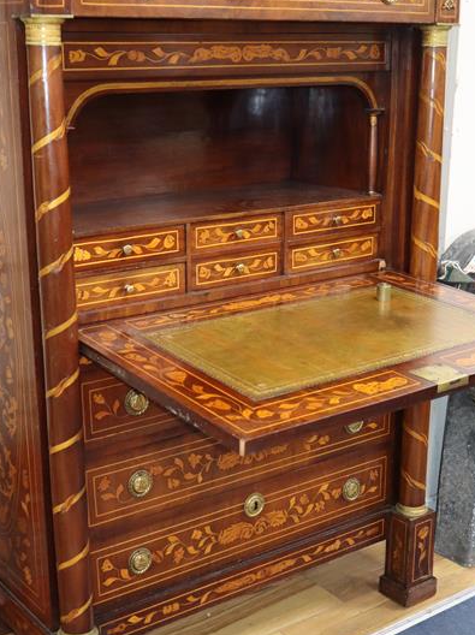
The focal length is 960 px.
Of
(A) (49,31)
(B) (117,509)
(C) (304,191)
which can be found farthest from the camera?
(C) (304,191)

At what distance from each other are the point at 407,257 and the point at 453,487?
0.81 meters

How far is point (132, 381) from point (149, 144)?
909 millimetres

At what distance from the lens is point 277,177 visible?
9.10 feet

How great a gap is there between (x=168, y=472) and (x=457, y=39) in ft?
5.26

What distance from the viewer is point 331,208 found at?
2.43 m

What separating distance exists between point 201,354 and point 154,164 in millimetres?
800

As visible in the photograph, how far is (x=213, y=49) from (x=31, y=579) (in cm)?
128

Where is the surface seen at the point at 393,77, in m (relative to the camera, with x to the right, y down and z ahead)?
(0.40, -0.61, 2.46)

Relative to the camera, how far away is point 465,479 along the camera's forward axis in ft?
9.52

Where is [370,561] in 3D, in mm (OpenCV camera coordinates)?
(417, 760, 2998)

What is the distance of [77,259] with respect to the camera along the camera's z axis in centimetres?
204

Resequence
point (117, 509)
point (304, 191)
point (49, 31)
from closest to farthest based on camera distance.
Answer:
point (49, 31), point (117, 509), point (304, 191)

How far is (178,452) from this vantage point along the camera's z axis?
89.2 inches

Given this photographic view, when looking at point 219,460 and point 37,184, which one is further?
point 219,460

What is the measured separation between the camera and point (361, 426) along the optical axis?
2567 millimetres

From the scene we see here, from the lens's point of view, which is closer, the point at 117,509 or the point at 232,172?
the point at 117,509

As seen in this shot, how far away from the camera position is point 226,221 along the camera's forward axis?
2.24m

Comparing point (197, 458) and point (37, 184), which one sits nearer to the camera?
point (37, 184)

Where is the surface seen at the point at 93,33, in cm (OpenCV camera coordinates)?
(-29, -57, 193)

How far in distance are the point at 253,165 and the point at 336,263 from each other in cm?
43

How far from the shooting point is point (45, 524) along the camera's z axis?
7.03ft

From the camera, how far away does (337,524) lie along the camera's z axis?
8.55 ft
